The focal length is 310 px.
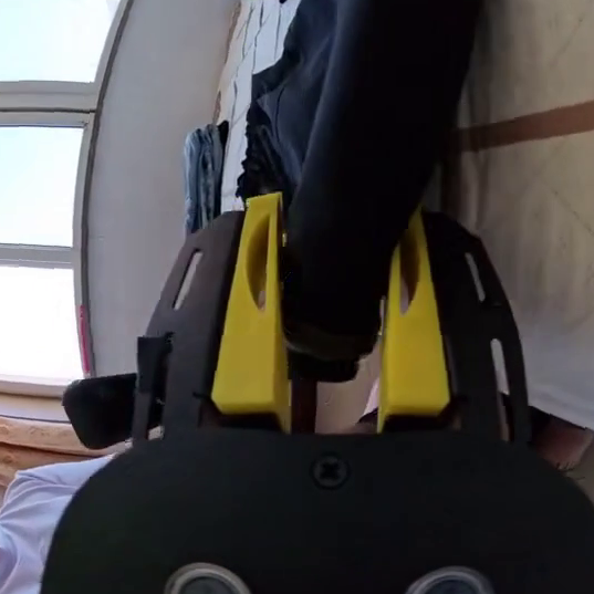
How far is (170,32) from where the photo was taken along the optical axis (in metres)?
1.038

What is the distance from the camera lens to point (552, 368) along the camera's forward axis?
12.0 cm

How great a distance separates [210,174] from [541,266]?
3.169 feet

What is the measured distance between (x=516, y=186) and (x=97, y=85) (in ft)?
5.439

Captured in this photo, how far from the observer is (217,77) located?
3.806 ft

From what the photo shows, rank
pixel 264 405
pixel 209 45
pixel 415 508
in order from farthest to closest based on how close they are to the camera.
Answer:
pixel 209 45
pixel 264 405
pixel 415 508

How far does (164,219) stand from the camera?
128.3cm

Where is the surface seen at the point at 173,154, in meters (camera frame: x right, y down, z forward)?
(-0.564, -0.601, 1.219)

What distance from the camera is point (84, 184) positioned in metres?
1.151

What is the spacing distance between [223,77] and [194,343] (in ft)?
4.466

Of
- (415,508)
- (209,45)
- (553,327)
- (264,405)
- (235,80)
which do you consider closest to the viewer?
(415,508)

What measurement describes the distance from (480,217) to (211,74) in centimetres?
147.2

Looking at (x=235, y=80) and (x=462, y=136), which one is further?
(x=235, y=80)

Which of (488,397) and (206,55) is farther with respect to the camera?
(206,55)

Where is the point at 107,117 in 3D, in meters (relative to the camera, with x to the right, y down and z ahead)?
(-0.881, -0.747, 1.102)

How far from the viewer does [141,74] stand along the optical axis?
107.6 cm

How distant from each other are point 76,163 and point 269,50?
116.8cm

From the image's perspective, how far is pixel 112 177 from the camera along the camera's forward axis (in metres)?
1.180

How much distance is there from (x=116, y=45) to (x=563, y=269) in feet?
5.702

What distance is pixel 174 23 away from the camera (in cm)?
102.5

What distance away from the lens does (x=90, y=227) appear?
3.964 ft

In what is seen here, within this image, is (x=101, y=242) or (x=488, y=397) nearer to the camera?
(x=488, y=397)

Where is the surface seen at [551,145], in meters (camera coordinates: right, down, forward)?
(0.116, -0.065, 0.099)
